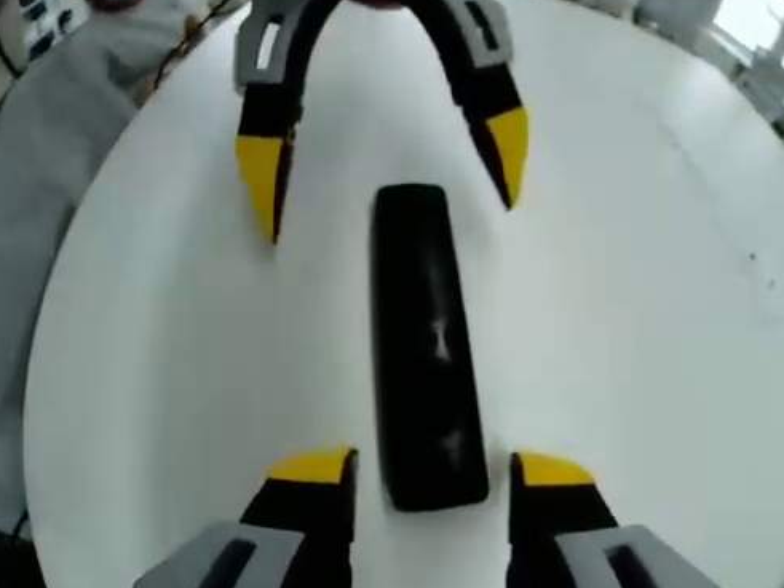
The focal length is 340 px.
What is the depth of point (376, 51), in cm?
26.9
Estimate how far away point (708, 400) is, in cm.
14.0
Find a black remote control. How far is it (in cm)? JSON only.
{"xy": [427, 341], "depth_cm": 13.1}
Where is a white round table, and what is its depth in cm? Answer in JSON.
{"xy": [666, 278], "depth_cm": 17.4}
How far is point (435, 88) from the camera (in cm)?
23.9
